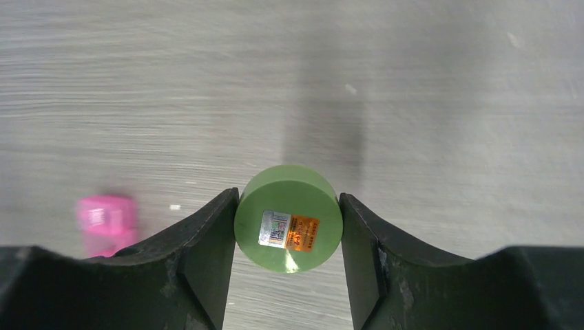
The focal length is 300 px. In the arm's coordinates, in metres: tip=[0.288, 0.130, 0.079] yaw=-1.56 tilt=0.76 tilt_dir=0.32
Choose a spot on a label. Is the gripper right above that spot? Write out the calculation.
Label: at (288, 230)
Going straight down, the gripper lands at: (287, 199)
Offset right in the image: about 0.007 m
Offset up in the image: about -0.008 m
Image right, in the arm's axes = (cos(yaw), sin(yaw)) = (cos(-1.56), sin(-1.56)) = (0.011, -1.000)
Image up, in the arm's axes = (-sin(yaw), cos(yaw)) = (1.000, 0.011)
Move = offset right * image right + offset up * image up = 0.007 * (0.011, -1.000) + (-0.008) * (1.000, 0.011) = (-0.008, -0.007) m
Target = tip + move = (0.288, 0.130) + (-0.008, -0.007) = (0.280, 0.123) m
Length of the move = sqrt((-0.008)^2 + (-0.007)^2) = 0.011 m
Lined up (within 0.02 m)? 0.011 < 0.02, so yes
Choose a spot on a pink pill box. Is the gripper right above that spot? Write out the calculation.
Pink pill box: at (106, 212)
Going straight down, the gripper lands at: (287, 199)
Offset right in the image: about -0.171 m
Offset up in the image: about -0.038 m
Image right, in the arm's axes = (cos(yaw), sin(yaw)) = (cos(-1.56), sin(-1.56)) = (0.011, -1.000)
Image up, in the arm's axes = (-sin(yaw), cos(yaw)) = (1.000, 0.011)
Move = offset right * image right + offset up * image up = -0.171 * (0.011, -1.000) + (-0.038) * (1.000, 0.011) = (-0.040, 0.171) m
Target = tip + move = (0.288, 0.130) + (-0.040, 0.171) = (0.248, 0.301) m
Length of the move = sqrt((-0.040)^2 + 0.171^2) = 0.176 m
Lined up (within 0.02 m)? 0.176 >= 0.02, so no
